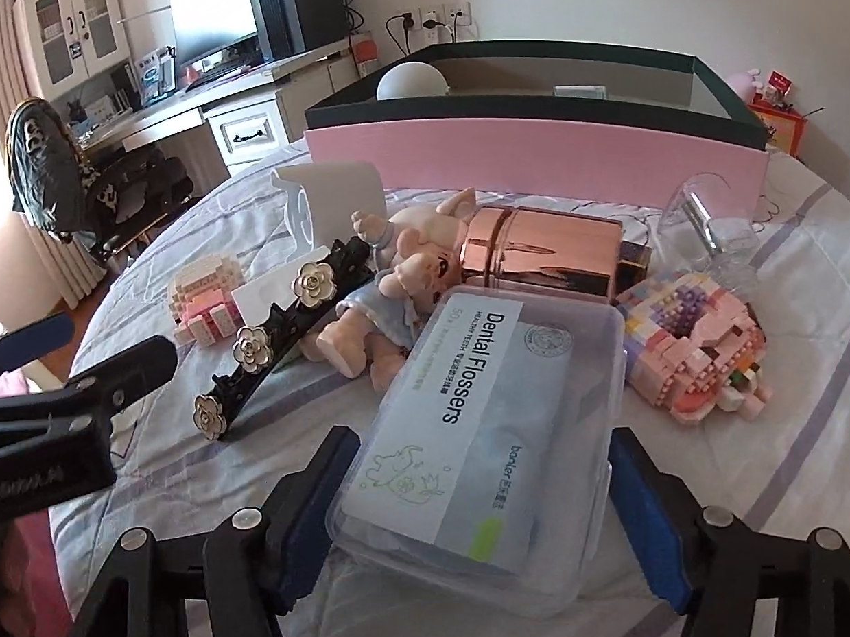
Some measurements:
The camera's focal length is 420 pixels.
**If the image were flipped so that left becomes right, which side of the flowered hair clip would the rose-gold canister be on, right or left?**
Left.

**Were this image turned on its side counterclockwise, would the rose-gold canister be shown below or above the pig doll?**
Above.

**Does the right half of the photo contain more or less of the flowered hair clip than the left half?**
Less.

